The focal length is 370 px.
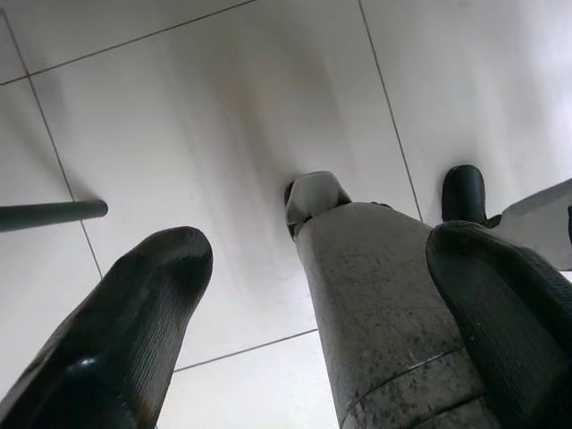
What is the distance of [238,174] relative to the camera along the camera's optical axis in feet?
1.922

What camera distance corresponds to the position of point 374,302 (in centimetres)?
11.3

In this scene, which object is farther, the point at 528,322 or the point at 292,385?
the point at 292,385

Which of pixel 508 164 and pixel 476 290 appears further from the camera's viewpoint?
pixel 508 164

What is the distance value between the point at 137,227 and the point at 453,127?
21.02 inches

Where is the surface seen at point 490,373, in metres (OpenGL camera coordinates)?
(0.042, -0.034, -0.076)

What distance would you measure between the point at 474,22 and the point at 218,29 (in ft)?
1.288

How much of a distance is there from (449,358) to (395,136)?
0.534 meters

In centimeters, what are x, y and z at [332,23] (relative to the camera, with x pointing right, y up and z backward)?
(6.8, 29.0, -56.3)

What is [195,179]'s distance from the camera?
58.8 centimetres

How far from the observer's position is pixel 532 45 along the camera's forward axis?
1.847 feet

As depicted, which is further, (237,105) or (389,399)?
(237,105)

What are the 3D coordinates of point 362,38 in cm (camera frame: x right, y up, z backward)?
(11.4, 26.8, -56.6)

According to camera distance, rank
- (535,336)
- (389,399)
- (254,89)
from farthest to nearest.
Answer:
(254,89), (389,399), (535,336)

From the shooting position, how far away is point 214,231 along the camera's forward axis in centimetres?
59.8

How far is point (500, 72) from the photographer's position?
0.569 m

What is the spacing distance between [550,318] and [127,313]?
71 mm

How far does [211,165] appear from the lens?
23.04 inches

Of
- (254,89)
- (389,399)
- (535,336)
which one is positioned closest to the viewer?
(535,336)

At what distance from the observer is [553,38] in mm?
561

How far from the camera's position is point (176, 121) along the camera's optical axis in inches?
22.75

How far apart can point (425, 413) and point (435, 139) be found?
1.851 feet

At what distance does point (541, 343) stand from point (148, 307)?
0.069 metres
